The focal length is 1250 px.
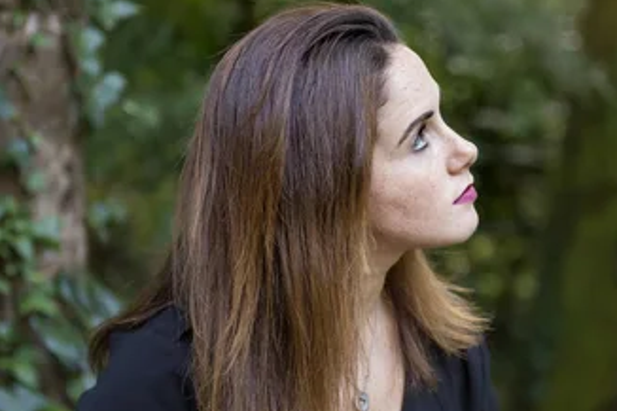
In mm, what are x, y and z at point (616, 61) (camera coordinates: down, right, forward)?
(-757, 1613, 6515)

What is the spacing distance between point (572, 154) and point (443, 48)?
5.24ft

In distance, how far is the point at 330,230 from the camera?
1870mm

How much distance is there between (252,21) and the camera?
481 cm

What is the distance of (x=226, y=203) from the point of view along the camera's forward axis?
1.88m

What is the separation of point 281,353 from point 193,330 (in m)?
0.13

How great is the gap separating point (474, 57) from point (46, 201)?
2.85 meters

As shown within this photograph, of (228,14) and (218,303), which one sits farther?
(228,14)

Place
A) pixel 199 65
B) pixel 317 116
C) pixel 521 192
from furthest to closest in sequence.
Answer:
pixel 521 192, pixel 199 65, pixel 317 116

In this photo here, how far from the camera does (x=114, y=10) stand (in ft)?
9.81

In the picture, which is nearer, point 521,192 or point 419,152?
point 419,152

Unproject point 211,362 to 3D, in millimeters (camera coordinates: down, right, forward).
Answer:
(228, -141, 1822)

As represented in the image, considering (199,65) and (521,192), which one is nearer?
(199,65)

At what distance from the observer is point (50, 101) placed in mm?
2800

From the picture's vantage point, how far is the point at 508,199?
23.7 feet

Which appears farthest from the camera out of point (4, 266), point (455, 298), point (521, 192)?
point (521, 192)

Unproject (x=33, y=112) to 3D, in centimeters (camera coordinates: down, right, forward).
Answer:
(-20, -59, 278)

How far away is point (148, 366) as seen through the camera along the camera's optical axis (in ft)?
6.02

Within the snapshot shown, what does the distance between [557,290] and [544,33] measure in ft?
5.70

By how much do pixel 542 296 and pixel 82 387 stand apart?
4.28 meters

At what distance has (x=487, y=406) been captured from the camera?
2212mm

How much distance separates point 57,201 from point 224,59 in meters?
1.01

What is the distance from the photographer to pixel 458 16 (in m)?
5.12
